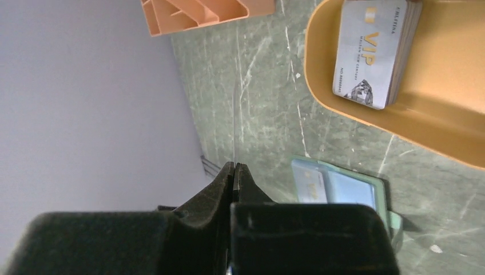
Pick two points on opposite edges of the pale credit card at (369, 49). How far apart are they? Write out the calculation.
True size: about 5.2 cm
Opposite edges: (338, 43), (395, 55)
Size in the image = sqrt((395 - 338)^2 + (55 - 43)^2) = 58 px
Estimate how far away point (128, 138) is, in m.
0.725
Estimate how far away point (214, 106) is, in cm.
61.0
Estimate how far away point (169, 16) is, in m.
0.475
